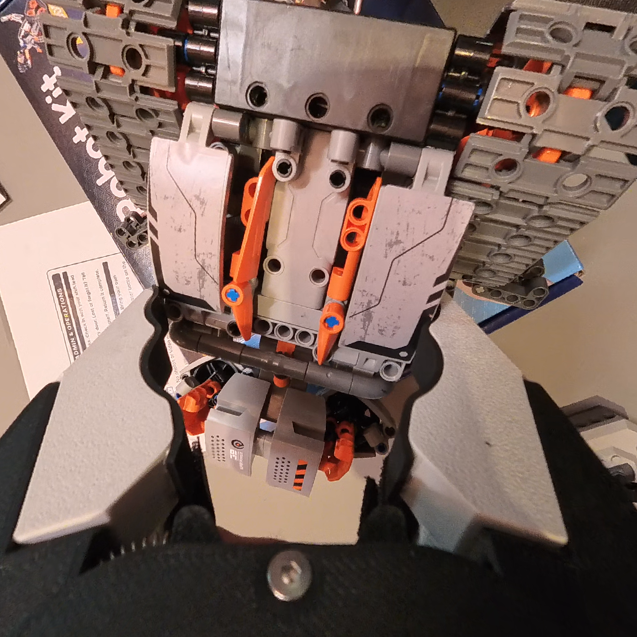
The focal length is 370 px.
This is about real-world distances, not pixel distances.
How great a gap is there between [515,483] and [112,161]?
0.147 metres

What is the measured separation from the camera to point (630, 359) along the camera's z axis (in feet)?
0.858

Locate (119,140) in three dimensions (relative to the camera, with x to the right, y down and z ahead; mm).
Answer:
(-65, -58, 115)

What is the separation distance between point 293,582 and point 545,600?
0.034 meters

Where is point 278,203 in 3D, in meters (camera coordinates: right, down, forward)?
(-0.012, -0.034, 0.108)

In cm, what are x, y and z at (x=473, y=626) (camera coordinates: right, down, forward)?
(1.9, 3.7, 4.6)

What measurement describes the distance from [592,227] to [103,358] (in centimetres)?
29.3

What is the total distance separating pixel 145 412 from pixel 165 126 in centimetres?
8.4

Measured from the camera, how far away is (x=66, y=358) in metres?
0.298

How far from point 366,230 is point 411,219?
0.041 feet

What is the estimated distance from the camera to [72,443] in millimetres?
68

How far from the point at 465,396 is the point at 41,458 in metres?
0.087

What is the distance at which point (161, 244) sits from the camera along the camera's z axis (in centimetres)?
11.1

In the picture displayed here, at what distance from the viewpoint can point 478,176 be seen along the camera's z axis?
0.099m

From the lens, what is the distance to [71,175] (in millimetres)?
279

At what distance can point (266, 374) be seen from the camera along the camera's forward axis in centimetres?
15.8

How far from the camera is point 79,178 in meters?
0.221

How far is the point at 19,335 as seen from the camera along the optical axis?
0.300 m
